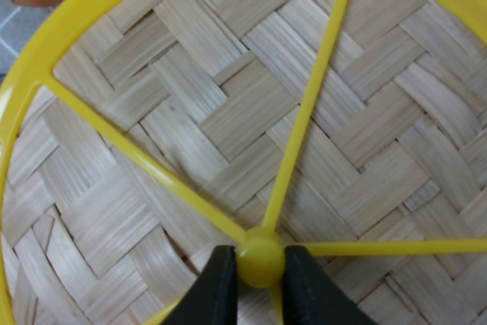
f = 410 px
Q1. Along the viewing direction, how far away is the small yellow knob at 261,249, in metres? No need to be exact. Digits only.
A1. 0.11

